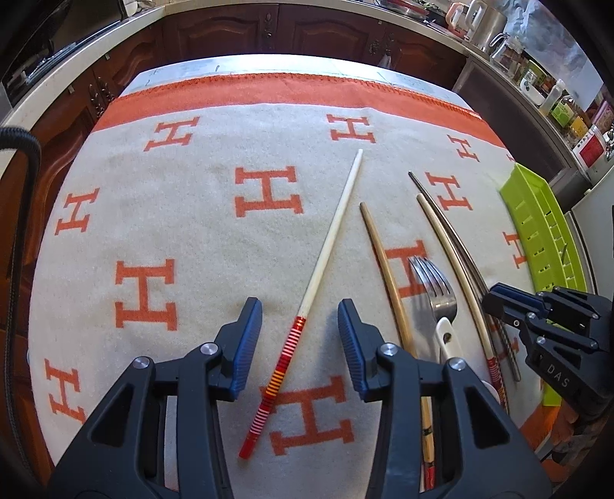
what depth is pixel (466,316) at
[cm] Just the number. 14.0
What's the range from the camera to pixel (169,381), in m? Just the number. 0.063
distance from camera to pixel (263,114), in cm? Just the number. 20.8
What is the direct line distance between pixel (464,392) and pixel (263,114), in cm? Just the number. 25.1
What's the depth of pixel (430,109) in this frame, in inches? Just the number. 11.1
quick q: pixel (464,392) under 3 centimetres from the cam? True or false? False
